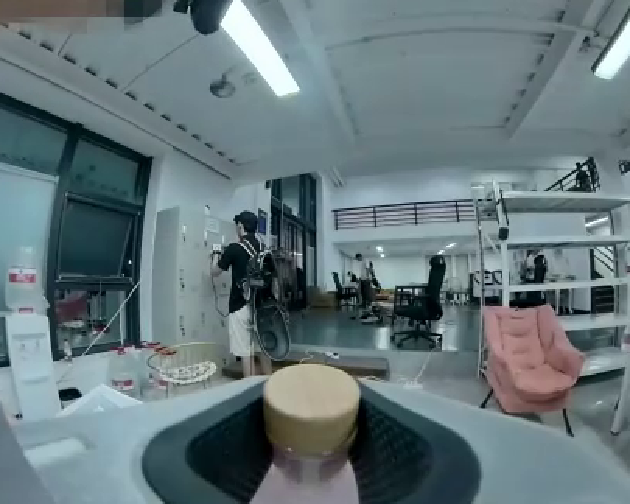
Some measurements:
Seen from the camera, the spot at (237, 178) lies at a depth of 3.508 metres.
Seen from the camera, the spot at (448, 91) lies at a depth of 1.873 metres.
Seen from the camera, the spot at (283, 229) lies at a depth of 5.311 metres.
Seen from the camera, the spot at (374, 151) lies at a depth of 2.812 metres.
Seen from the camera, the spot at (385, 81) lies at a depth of 1.880 metres.
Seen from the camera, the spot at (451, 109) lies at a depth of 2.130 metres.
